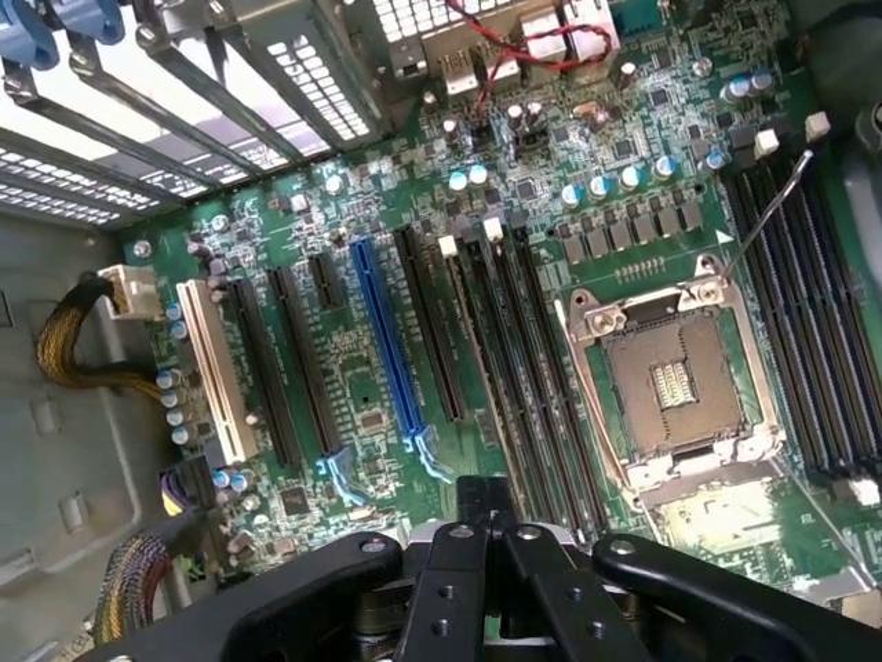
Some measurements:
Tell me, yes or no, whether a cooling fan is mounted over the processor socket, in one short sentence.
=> No, there is no fan over the processor socket.
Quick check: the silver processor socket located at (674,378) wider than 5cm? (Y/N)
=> Y
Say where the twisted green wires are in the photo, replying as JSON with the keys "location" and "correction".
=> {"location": "near the top, over the ports", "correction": "the twisted wires are red and black, not green"}
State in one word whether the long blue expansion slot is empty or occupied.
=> Empty
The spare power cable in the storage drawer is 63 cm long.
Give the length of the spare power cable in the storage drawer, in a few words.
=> 63 cm long
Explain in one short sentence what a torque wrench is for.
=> A torque wrench tightens a bolt or nut to a set torque.
